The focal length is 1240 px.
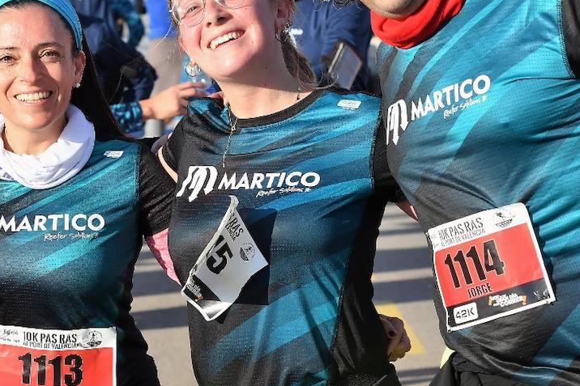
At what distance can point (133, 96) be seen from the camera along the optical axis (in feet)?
17.9

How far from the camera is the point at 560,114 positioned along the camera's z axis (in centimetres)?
237

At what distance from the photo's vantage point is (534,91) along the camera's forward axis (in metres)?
2.38

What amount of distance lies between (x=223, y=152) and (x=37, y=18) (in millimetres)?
547

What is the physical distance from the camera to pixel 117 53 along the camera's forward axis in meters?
5.35

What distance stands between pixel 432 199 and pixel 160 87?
6.54 feet

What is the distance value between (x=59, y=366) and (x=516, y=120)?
1.15 metres

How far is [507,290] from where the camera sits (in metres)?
2.46

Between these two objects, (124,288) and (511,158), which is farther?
(124,288)

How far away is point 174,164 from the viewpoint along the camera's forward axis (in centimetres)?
296

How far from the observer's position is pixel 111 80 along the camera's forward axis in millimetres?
5257

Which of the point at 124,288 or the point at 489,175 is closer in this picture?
the point at 489,175

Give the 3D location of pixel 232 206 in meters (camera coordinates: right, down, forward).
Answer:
(-0.12, 0.03, 2.65)

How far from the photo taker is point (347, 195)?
2.72 m

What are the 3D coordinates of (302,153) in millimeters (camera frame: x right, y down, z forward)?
(27, -88, 2753)

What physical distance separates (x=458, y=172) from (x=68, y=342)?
3.20 ft

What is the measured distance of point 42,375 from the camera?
2.78m

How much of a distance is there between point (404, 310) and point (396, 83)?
4385mm

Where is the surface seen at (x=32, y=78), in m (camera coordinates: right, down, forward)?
(-0.59, -0.26, 2.82)

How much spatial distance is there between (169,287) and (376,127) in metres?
4.91
